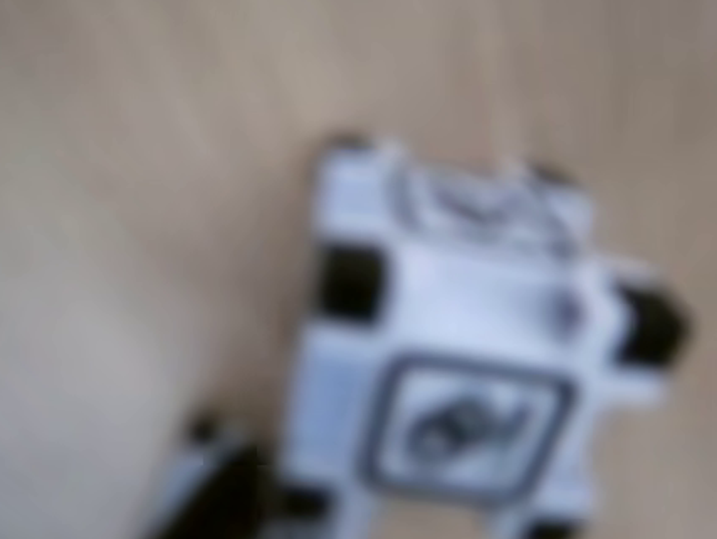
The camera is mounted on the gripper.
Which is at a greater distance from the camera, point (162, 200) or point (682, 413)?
Point (682, 413).
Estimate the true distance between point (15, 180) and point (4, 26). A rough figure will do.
4 centimetres.
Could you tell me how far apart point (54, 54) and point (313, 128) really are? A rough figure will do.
6 centimetres.
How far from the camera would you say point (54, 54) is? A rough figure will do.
9 centimetres.
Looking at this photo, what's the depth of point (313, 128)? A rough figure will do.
10 centimetres.
